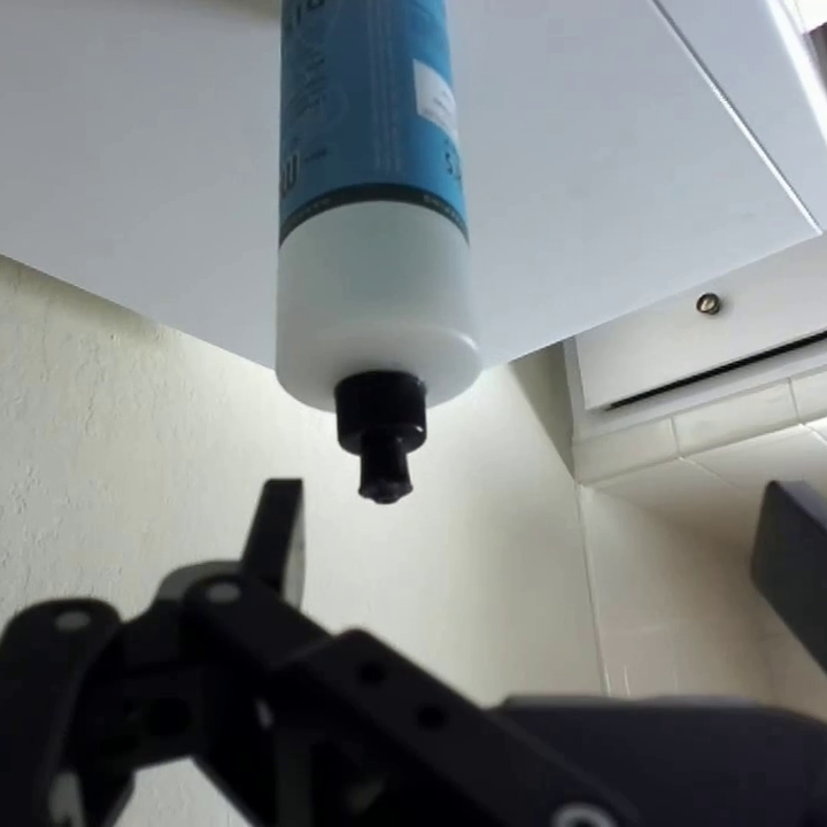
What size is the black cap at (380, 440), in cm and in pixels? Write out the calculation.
Physical size ~ 3.8 cm
Opposite edges: (378, 371), (383, 503)
Size in pixels = sqrt((383 - 378)**2 + (503 - 371)**2) = 132 px
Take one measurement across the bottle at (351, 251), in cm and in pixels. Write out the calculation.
Physical size ~ 5.7 cm
Opposite edges: (279, 251), (468, 251)
Size in pixels = 468 - 279 = 189 px
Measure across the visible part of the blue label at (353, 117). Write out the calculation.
Physical size ~ 5.7 cm
Opposite edges: (281, 120), (453, 114)
Size in pixels = sqrt((453 - 281)**2 + (120 - 114)**2) = 172 px
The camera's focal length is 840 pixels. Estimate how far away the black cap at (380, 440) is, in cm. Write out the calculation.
Distance = focal length * physical size / size in pixels = 840 * 3.8 / 132 = 24.2 cm
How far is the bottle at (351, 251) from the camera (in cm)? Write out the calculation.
Distance = focal length * physical size / size in pixels = 840 * 5.7 / 189 = 25.3 cm
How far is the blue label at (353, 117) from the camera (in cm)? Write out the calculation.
Distance = focal length * physical size / size in pixels = 840 * 5.7 / 172 = 27.8 cm
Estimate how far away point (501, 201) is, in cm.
44.2
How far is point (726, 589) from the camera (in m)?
1.43
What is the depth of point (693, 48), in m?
0.35
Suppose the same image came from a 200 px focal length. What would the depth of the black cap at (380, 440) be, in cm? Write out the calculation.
Distance = focal length * physical size / size in pixels = 200 * 3.8 / 132 = 5.8 cm
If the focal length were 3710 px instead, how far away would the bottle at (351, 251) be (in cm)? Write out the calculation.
Distance = focal length * physical size / size in pixels = 3710 * 5.7 / 189 = 111.9 cm
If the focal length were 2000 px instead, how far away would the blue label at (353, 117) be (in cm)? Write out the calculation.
Distance = focal length * physical size / size in pixels = 2000 * 5.7 / 172 = 66.3 cm
